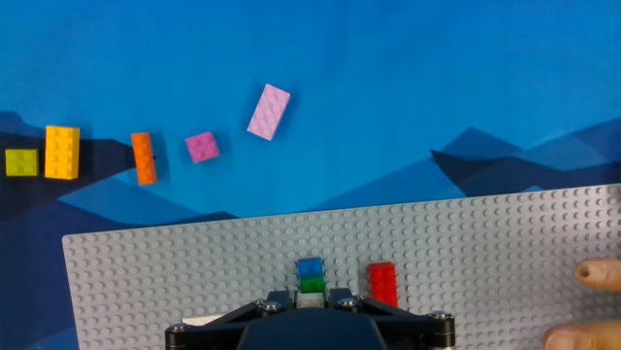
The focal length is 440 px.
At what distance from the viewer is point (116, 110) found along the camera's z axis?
0.924ft

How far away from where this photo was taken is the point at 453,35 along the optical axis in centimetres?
28.7

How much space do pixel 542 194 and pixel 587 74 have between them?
0.09 meters

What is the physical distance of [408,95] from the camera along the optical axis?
290mm

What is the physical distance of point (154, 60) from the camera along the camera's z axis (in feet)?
0.92

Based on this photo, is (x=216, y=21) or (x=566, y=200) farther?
(x=566, y=200)

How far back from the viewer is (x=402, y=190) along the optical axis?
298 mm

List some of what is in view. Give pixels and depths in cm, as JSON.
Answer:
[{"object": "green brick", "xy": [310, 285], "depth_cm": 28.7}, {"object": "blue cloth", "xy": [389, 87], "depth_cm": 28.9}, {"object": "red brick", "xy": [382, 283], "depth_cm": 29.5}]

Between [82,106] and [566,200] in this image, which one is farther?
[566,200]

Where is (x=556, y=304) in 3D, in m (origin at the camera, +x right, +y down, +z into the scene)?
(0.173, 0.088, 0.314)

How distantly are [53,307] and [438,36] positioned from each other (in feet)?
1.02

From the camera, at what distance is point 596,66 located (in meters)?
0.29

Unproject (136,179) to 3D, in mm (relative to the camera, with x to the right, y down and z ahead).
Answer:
(-116, -1, 288)

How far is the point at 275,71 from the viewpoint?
28.4 cm

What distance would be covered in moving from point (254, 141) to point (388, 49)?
0.11m

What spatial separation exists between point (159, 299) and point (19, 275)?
93 mm

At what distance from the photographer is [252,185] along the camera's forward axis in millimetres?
292
